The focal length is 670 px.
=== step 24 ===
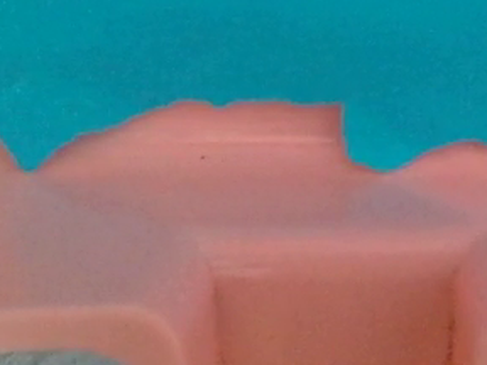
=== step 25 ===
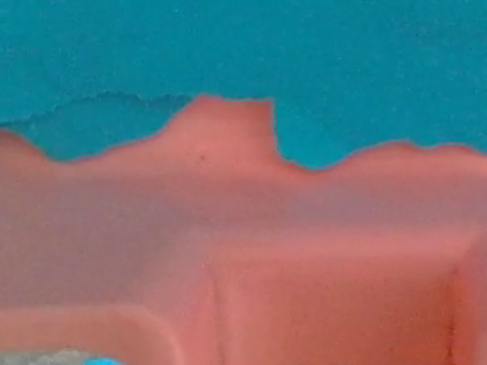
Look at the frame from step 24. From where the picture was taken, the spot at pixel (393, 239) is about six centimetres away.
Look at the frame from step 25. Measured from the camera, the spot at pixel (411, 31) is seven centimetres away.
